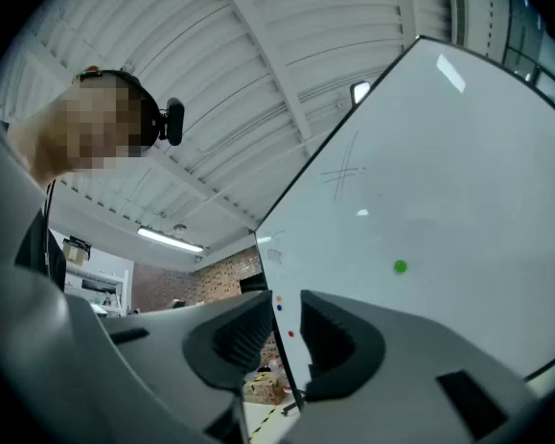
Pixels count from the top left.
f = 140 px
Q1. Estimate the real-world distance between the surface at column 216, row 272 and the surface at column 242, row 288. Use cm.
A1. Around 194.4 cm.

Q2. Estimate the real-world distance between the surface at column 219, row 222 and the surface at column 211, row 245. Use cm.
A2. Around 120.2 cm.

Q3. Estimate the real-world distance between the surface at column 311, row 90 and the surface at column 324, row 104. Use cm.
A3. Around 25.0 cm.

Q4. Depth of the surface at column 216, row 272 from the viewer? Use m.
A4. Around 3.549 m.

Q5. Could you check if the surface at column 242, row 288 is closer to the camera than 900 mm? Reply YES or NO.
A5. NO.

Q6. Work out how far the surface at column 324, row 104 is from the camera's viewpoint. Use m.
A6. Around 1.362 m.

